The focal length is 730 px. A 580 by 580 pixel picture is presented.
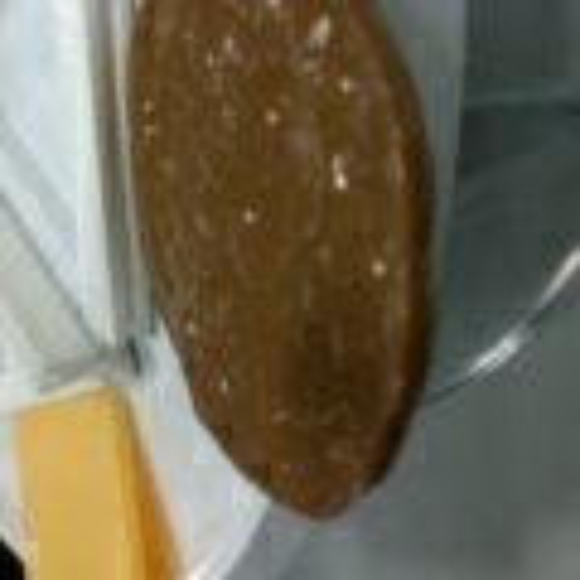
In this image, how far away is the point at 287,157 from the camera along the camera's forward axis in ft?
0.25

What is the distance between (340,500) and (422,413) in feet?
0.45

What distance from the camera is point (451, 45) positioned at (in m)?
0.08

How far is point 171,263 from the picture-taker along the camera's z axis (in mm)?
111

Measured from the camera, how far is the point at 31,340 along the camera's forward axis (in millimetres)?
127

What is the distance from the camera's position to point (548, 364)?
177mm

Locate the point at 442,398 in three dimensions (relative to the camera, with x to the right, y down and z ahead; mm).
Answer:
(36, 24, 205)

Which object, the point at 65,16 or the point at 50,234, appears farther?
the point at 50,234

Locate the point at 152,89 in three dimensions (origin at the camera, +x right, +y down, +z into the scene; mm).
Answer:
(-23, -31, 104)

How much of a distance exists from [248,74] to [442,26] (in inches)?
0.84

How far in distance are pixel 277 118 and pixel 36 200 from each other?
87 millimetres

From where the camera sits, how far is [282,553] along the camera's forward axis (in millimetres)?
117

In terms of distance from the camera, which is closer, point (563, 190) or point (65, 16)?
point (65, 16)

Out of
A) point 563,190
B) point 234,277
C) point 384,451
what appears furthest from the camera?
point 563,190

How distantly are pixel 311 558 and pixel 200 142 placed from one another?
211 millimetres

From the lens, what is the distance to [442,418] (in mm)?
207

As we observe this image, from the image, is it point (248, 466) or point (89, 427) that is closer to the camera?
point (248, 466)

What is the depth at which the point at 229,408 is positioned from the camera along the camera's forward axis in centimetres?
10.2

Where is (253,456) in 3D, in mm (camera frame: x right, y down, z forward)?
(-8, 19, 98)

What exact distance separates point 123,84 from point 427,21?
5.3cm

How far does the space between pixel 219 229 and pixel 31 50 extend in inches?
2.80

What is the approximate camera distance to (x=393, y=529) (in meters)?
0.23

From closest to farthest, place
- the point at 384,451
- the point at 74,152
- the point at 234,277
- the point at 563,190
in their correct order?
1. the point at 384,451
2. the point at 234,277
3. the point at 74,152
4. the point at 563,190
